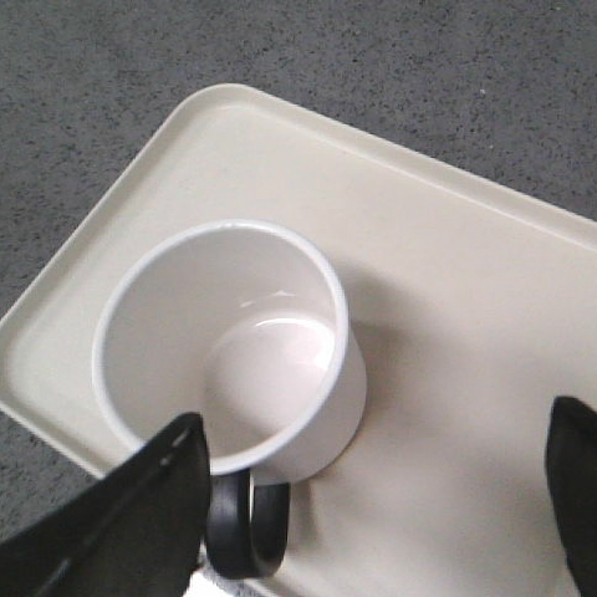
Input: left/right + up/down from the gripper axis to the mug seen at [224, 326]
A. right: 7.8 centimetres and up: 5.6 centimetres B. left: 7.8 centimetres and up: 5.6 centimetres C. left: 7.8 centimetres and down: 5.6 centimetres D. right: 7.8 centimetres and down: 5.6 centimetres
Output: C
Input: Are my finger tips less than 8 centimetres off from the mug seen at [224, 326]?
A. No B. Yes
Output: A
